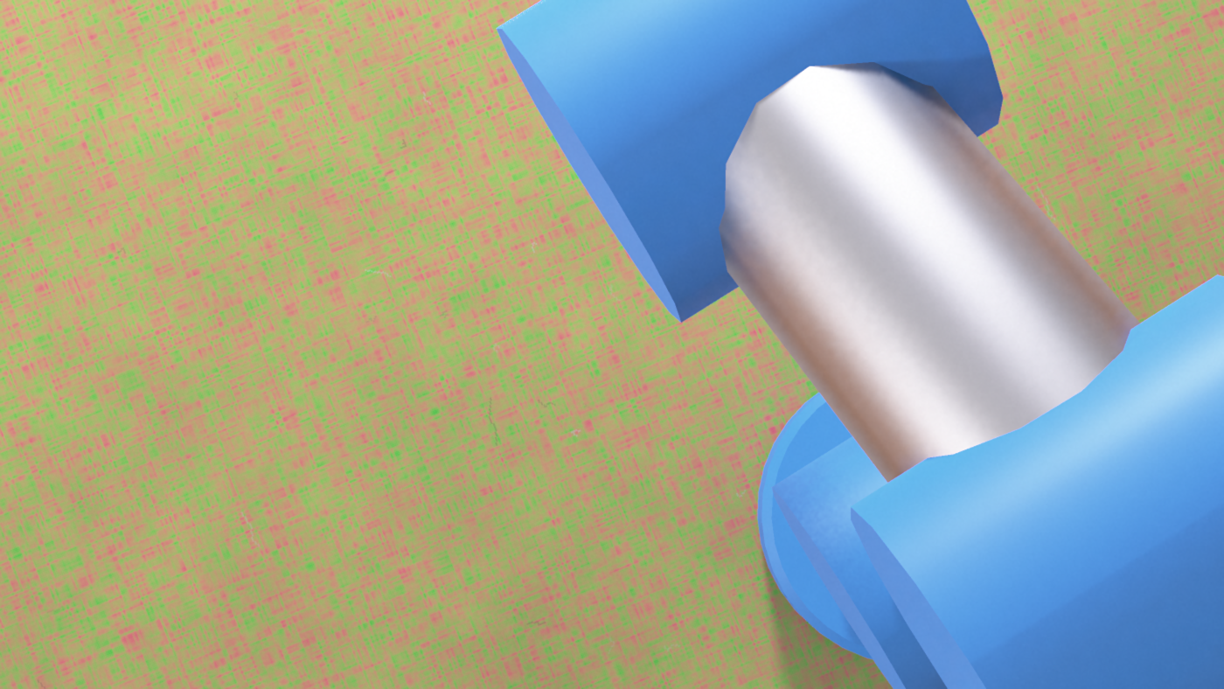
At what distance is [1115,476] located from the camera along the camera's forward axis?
487 mm

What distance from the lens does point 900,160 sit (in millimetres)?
549

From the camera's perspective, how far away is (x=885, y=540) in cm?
50.0

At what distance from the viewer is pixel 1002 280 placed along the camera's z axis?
1.733 feet

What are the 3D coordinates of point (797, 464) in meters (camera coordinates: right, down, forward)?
(0.080, 0.052, 0.923)

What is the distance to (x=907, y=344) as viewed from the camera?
0.531 metres

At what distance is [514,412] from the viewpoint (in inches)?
37.78

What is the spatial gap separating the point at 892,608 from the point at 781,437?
212 mm

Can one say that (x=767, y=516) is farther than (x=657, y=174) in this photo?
Yes

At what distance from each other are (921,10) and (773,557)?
398 mm

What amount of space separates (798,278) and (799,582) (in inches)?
15.22

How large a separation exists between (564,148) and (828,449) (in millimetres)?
317

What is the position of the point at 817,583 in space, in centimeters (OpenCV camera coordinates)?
(8.8, 10.3, 92.1)

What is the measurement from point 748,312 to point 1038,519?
47.9 centimetres

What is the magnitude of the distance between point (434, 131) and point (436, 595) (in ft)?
0.683

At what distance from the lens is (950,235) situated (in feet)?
1.757

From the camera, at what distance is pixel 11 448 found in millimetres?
959

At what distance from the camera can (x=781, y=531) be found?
92.2 cm

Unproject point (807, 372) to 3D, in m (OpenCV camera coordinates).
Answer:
(0.052, 0.007, 0.570)

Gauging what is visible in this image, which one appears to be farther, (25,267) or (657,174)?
(25,267)
